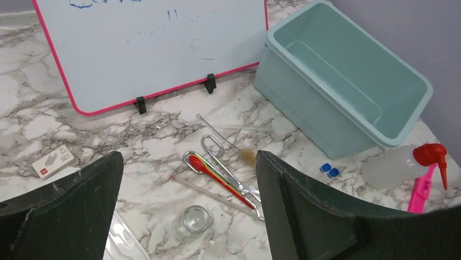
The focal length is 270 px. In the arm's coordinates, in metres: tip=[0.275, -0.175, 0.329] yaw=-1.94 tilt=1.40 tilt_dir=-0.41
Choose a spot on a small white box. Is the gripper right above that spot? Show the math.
Small white box: pixel (53, 160)
Going straight down, the gripper lands at: (155, 234)
Gap right in the image ~ -0.171 m
Gap up in the image ~ 0.103 m
Image right, in the arm's axes = (cos(yaw), sin(yaw)) = (cos(-1.94), sin(-1.94)) = (-0.361, -0.933)
Image up, in the arm's axes = (-sin(yaw), cos(yaw)) = (0.933, -0.361)
Move = gap right * image right + gap up * image up = -0.171 * (-0.361, -0.933) + 0.103 * (0.933, -0.361) = (0.158, 0.122) m
New position = tip + move = (0.275, -0.175) + (0.158, 0.122) = (0.433, -0.053) m
Distance to move = sqrt(0.158**2 + 0.122**2) = 0.200 m
Lined up (within 0.02 m)? 0.200 >= 0.02, so no
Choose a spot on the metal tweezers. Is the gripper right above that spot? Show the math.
Metal tweezers: pixel (214, 150)
Going straight down, the gripper lands at: (155, 234)
Gap right in the image ~ 0.098 m
Gap up in the image ~ 0.148 m
Image right, in the arm's axes = (cos(yaw), sin(yaw)) = (cos(-1.94), sin(-1.94)) = (-0.361, -0.933)
Image up, in the arm's axes = (-sin(yaw), cos(yaw)) = (0.933, -0.361)
Move = gap right * image right + gap up * image up = 0.098 * (-0.361, -0.933) + 0.148 * (0.933, -0.361) = (0.103, -0.145) m
New position = tip + move = (0.275, -0.175) + (0.103, -0.145) = (0.378, -0.320) m
Distance to move = sqrt(0.103**2 + (-0.145)**2) = 0.178 m
Lined up (within 0.02 m)? 0.178 >= 0.02, so no
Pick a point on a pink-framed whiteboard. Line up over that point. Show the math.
Pink-framed whiteboard: pixel (156, 34)
Going straight down, the gripper lands at: (155, 234)
Gap right in the image ~ -0.032 m
Gap up in the image ~ 0.316 m
Image right, in the arm's axes = (cos(yaw), sin(yaw)) = (cos(-1.94), sin(-1.94)) = (-0.361, -0.933)
Image up, in the arm's axes = (-sin(yaw), cos(yaw)) = (0.933, -0.361)
Move = gap right * image right + gap up * image up = -0.032 * (-0.361, -0.933) + 0.316 * (0.933, -0.361) = (0.306, -0.084) m
New position = tip + move = (0.275, -0.175) + (0.306, -0.084) = (0.581, -0.259) m
Distance to move = sqrt(0.306**2 + (-0.084)**2) = 0.317 m
Lined up to begin with (within 0.02 m)? 0.317 >= 0.02, so no
